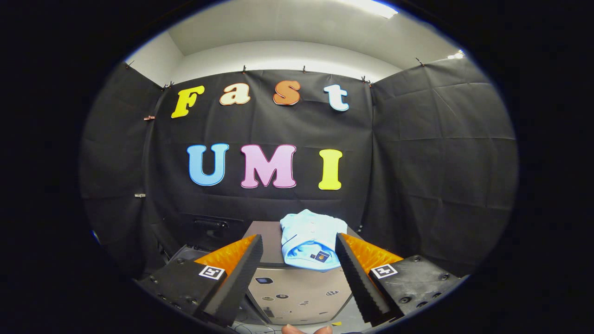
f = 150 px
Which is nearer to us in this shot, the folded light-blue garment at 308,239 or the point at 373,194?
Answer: That's the folded light-blue garment at 308,239.
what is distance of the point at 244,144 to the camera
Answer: Around 93.4cm.
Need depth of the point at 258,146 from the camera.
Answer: I'd estimate 94.8cm.
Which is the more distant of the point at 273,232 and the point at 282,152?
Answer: The point at 282,152 is further.
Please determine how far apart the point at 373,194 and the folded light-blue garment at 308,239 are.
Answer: Estimated: 83.4cm.
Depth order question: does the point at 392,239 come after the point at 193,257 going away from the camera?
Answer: Yes
